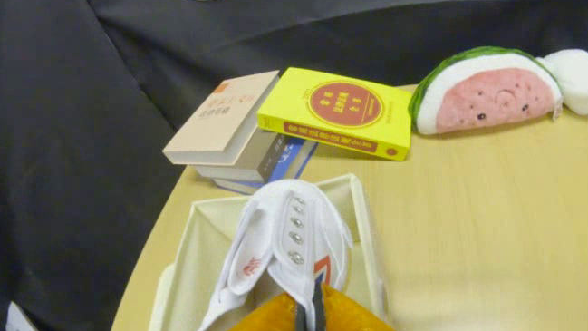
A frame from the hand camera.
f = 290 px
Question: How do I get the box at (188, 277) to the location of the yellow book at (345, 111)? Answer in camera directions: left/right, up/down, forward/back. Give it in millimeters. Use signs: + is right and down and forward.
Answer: 178, -231, 229

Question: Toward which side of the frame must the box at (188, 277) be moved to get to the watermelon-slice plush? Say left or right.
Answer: right

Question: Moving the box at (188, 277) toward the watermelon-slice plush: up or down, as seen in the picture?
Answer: up

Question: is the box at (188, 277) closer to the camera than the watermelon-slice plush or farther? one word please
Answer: closer

